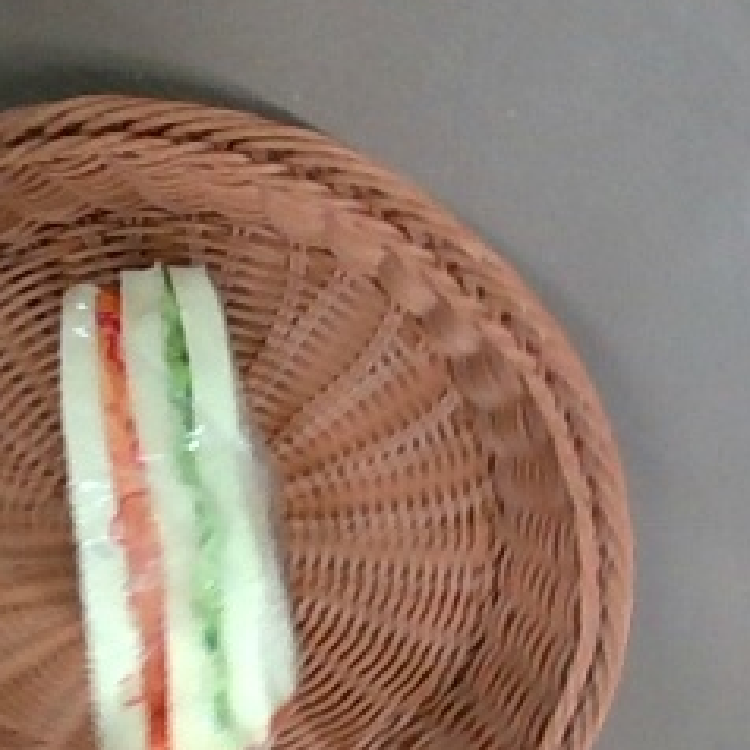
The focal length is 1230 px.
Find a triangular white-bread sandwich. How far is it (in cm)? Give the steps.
Position in the image: (178, 556)
Edges: (78, 543), (269, 523)
Size in pixels = sqrt((269 - 78)^2 + (543 - 523)^2) = 192 px
Physical size ≈ 5.2 cm
Depth = focal length * physical size / size in pixels = 1230 * 5.2 / 192 = 33.3 cm
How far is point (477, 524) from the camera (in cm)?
40.6
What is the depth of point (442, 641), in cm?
42.1
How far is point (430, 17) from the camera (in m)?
0.365
